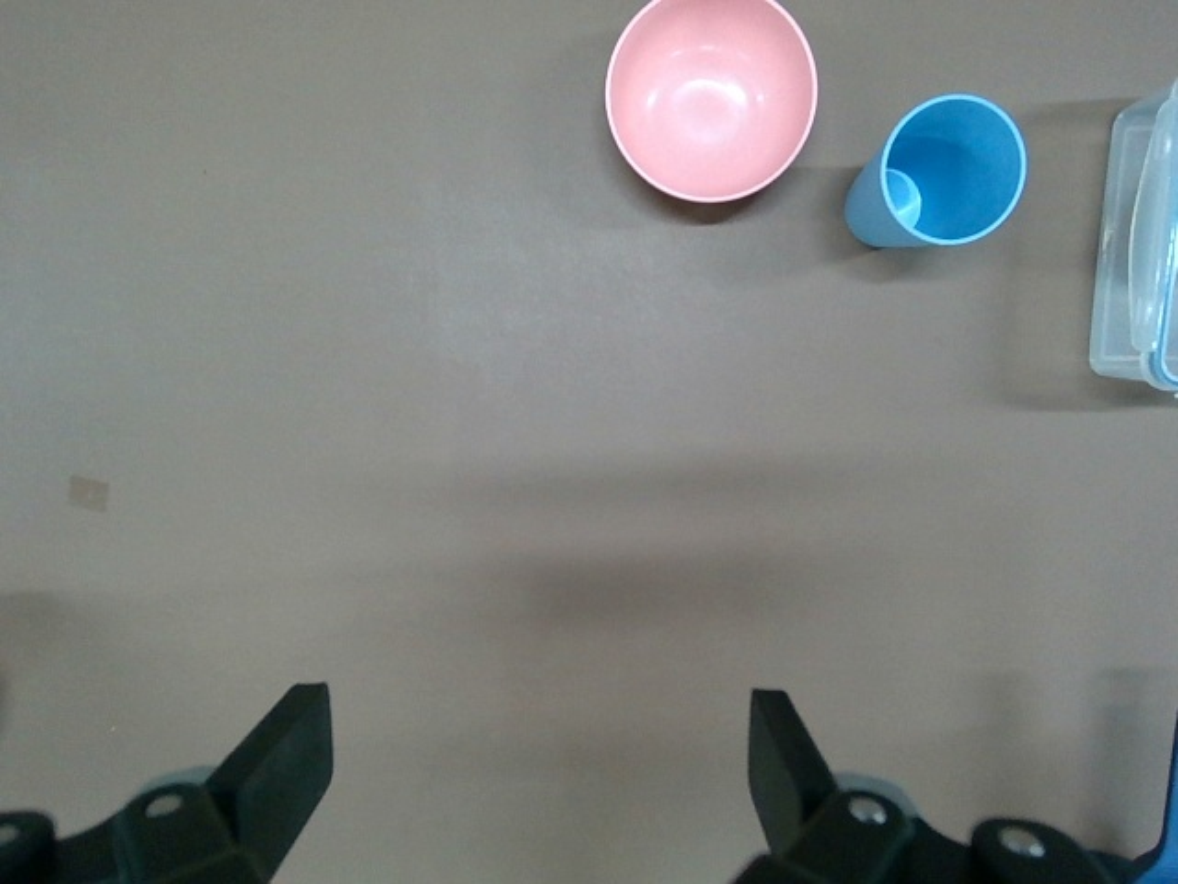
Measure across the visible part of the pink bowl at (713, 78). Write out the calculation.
True size ≈ 13.5 cm
Opposite edges: (606, 101), (816, 101)
Size in pixels = 816 - 606 = 210 px
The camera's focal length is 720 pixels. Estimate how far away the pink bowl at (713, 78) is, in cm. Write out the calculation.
Depth = focal length · true size / size in pixels = 720 · 13.5 / 210 = 46.3 cm
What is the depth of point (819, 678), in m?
0.55
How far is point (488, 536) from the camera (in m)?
0.55
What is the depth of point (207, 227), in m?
0.52
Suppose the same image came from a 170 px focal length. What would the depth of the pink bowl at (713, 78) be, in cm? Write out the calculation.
Depth = focal length · true size / size in pixels = 170 · 13.5 / 210 = 10.9 cm
